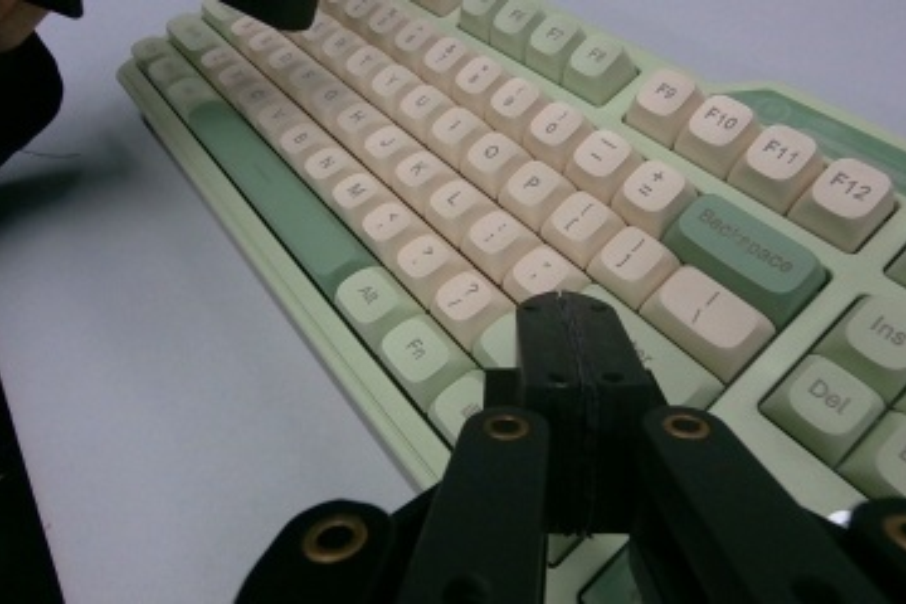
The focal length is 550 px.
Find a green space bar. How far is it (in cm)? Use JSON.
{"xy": [325, 247], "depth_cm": 16.4}
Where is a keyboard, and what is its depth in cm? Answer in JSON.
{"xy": [451, 157], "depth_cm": 17.5}
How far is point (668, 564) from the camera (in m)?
0.06
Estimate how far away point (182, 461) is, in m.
0.17
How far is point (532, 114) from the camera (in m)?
0.17
